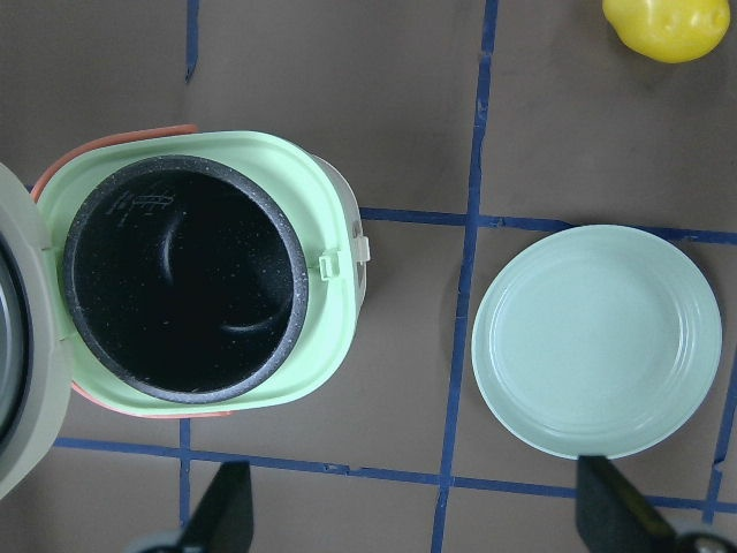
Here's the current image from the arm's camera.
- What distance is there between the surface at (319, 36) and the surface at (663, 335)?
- 38.0 cm.
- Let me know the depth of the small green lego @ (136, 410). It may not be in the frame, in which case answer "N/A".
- N/A
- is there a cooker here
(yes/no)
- Yes.
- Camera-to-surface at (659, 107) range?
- 42.6 cm.
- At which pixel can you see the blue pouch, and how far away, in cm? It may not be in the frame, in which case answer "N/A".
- N/A
